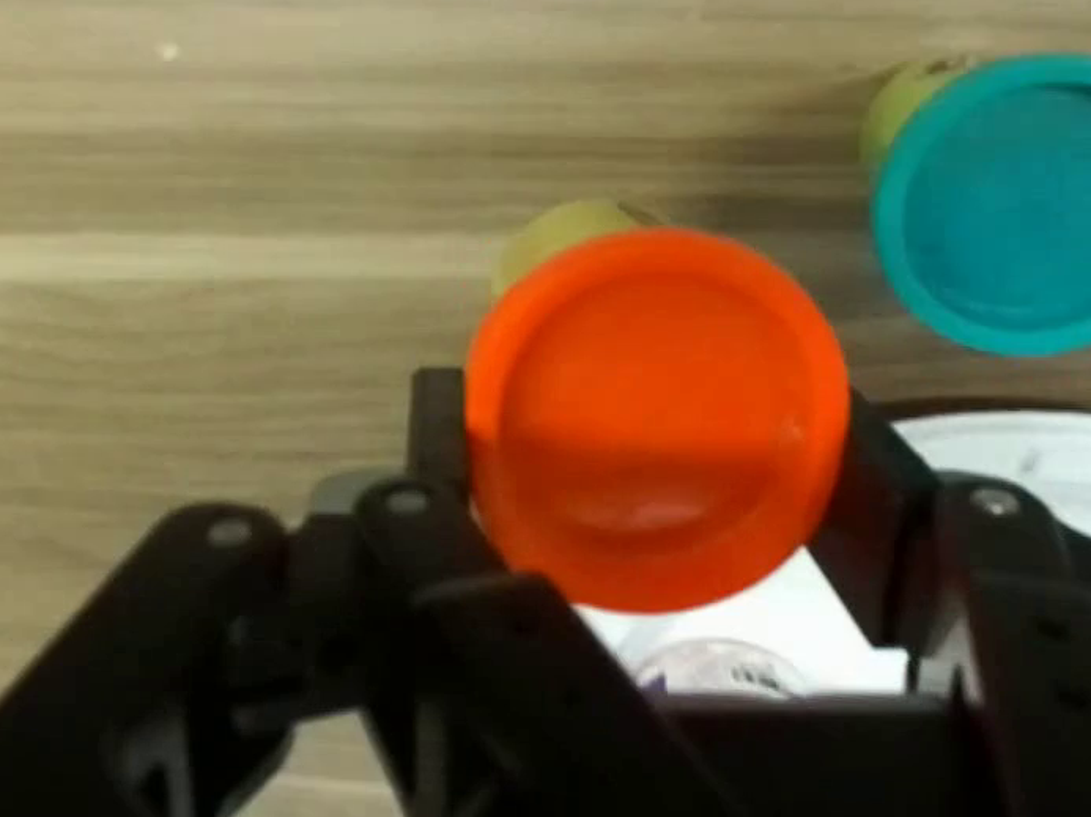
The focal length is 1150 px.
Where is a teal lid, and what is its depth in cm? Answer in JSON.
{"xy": [1044, 205], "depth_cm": 19.1}
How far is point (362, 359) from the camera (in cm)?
27.8
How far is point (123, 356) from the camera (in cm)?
28.8
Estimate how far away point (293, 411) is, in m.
0.286
